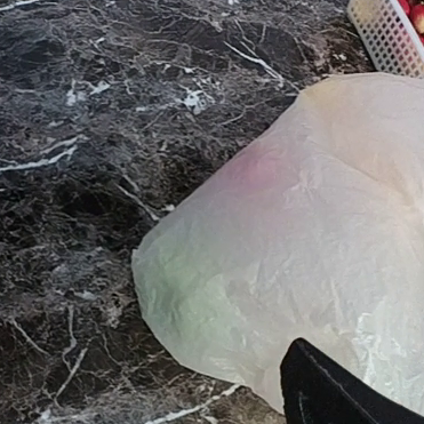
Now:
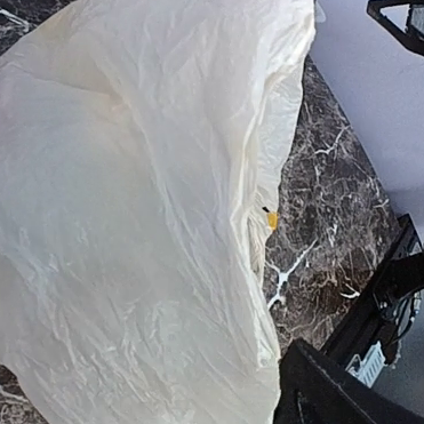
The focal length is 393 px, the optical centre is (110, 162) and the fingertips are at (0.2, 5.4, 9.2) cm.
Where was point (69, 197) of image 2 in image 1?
[394, 294]
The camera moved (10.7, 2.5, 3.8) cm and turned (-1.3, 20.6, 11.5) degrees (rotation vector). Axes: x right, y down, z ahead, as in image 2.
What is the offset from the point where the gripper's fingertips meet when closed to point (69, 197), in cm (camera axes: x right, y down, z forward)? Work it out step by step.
Same point in image 1: (394, 294)
Lens distortion: too large to triangulate
Estimated depth ≈ 15.6 cm
Right of the camera = (x − centre x) × depth ÷ focal length = (69 − 110) × 15.6 ÷ 393 = -1.6 cm
Down from the camera = (y − centre y) × depth ÷ focal length = (197 − 162) × 15.6 ÷ 393 = 1.4 cm
Offset = (right, down, depth) − fingertips = (-1.6, 1.4, 15.6) − (0.2, 5.4, 9.2) = (-1.8, -4.0, 6.4) cm
If I closed now, would that point be between the fingertips? no
